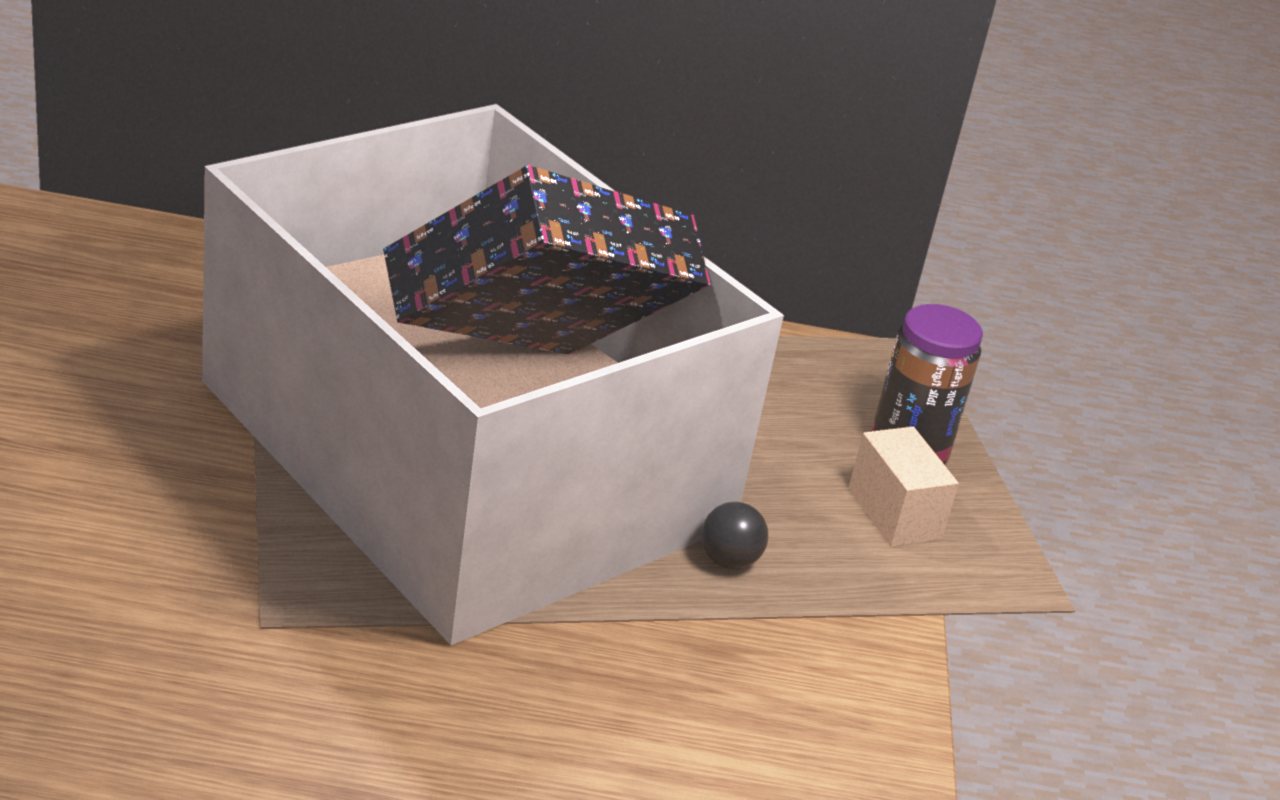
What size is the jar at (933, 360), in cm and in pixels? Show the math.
Actual size ~ 11.4 cm
Edge pixels: (913, 426), (950, 306)
Size in the image = sqrt((950 - 913)**2 + (426 - 306)**2) = 126 px
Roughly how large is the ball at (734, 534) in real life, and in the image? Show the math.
Actual size ~ 5.6 cm
Edge pixels: (711, 558), (758, 511)
Size in the image = sqrt((758 - 711)**2 + (558 - 511)**2) = 66 px
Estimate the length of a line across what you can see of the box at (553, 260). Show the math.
Actual size ~ 24.8 cm
Edge pixels: (409, 234), (703, 288)
Size in the image = sqrt((703 - 409)**2 + (288 - 234)**2) = 299 px
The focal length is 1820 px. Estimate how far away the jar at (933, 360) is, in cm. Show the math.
Distance from the camera = focal length * actual size / size in the image = 1820 * 11.4 / 126 = 164.7 cm
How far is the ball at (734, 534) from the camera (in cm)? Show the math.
Distance from the camera = focal length * actual size / size in the image = 1820 * 5.6 / 66 = 154.4 cm
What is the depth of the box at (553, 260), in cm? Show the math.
Distance from the camera = focal length * actual size / size in the image = 1820 * 24.8 / 299 = 151.0 cm
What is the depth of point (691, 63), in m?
1.967
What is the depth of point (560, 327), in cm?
152.4
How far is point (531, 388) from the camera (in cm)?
152.5
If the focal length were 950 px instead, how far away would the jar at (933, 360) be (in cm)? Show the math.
Distance from the camera = focal length * actual size / size in the image = 950 * 11.4 / 126 = 86.0 cm
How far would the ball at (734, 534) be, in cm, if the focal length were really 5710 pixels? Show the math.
Distance from the camera = focal length * actual size / size in the image = 5710 * 5.6 / 66 = 484.5 cm
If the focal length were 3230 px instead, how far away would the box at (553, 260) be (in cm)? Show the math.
Distance from the camera = focal length * actual size / size in the image = 3230 * 24.8 / 299 = 267.9 cm
